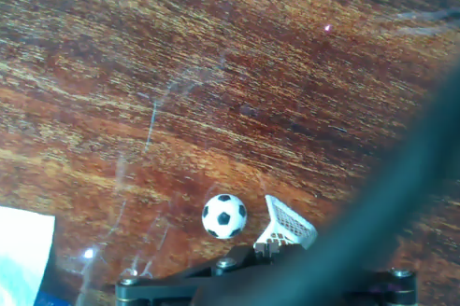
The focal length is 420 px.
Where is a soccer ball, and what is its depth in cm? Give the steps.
Position in the image: (225, 212)
Edges: (202, 216), (246, 216)
Size in the image = 246 - 202 = 44 px
Physical size ≈ 3.5 cm
Depth = focal length * physical size / size in the image = 420 * 3.5 / 44 = 33.4 cm
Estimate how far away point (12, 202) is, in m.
0.34
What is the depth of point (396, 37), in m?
0.35
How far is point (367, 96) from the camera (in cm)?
36.0
